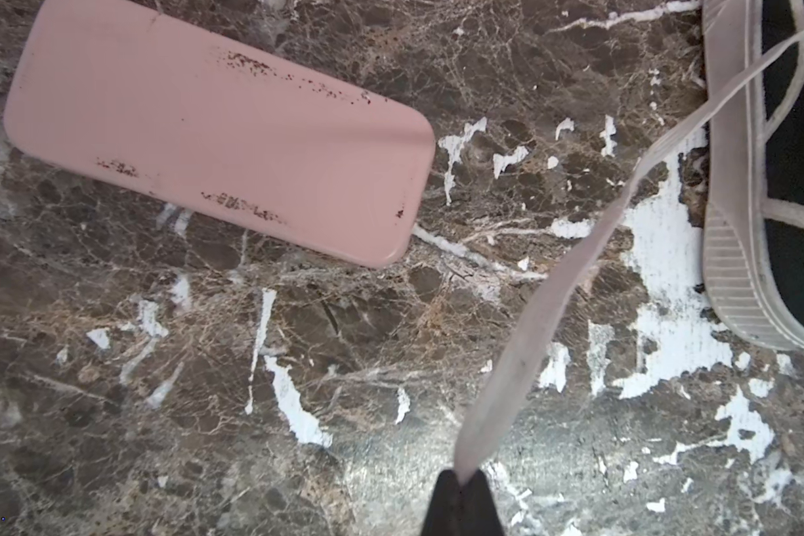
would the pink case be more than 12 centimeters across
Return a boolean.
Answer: false
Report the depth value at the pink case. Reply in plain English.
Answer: Relative to the camera, the pink case sits at a depth of 17.6 centimeters.
